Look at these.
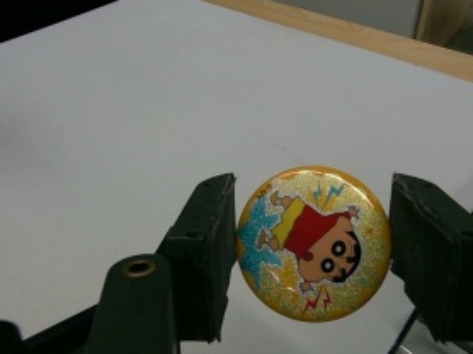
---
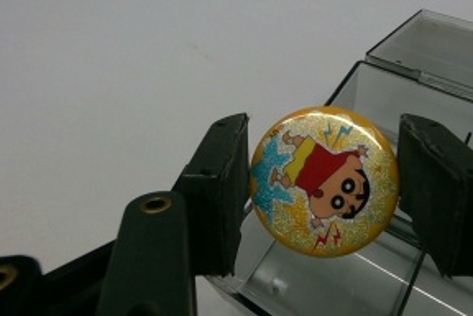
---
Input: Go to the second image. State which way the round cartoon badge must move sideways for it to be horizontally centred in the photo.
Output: left
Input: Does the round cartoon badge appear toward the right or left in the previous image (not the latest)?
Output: right
